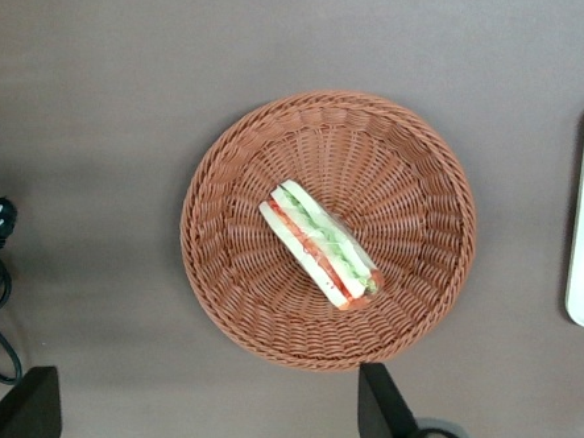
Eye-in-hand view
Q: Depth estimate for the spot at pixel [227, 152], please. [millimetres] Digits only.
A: 486
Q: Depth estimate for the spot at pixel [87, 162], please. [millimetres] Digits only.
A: 538
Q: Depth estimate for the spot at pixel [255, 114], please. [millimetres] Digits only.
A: 475
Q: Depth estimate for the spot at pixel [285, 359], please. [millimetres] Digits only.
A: 547
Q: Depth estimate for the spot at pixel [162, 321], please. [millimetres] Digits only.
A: 595
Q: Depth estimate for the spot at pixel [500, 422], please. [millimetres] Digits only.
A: 648
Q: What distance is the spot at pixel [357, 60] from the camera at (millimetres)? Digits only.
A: 515
